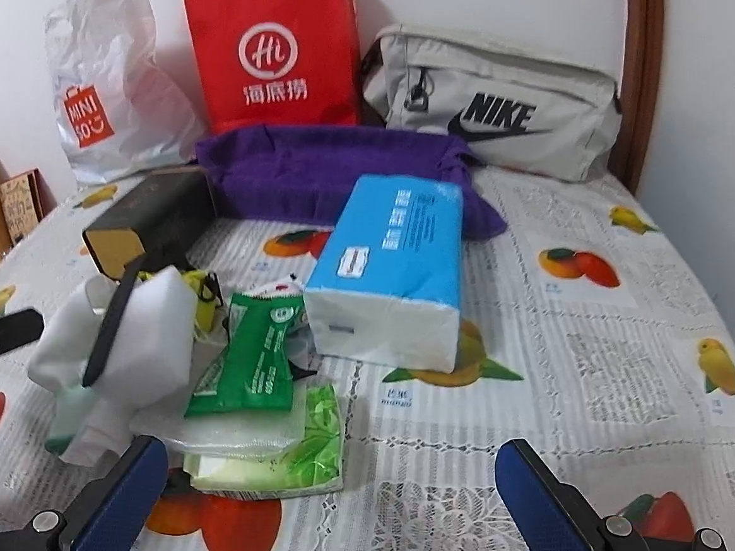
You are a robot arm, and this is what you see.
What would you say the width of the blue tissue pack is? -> 0.084 m
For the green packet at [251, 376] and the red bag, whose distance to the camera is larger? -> the red bag
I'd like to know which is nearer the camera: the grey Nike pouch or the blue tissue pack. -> the blue tissue pack
